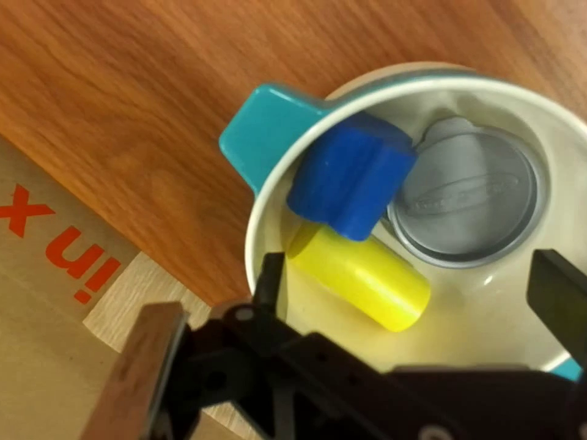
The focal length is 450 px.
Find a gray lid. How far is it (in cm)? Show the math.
Position in the image: (464, 212)
Edge pixels: (439, 265), (500, 130)
Span in pixels = √((500 - 439)² + (265 - 130)²) = 148 px
Real span ≈ 6.5 cm
Depth = focal length · real span / span in pixels = 450 · 6.5 / 148 = 19.8 cm
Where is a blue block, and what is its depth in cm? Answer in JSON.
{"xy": [361, 156], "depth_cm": 15.9}
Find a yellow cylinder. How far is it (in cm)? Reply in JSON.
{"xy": [358, 267], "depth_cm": 18.6}
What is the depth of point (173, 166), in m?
0.207
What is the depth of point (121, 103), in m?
0.196
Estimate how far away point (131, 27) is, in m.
0.182
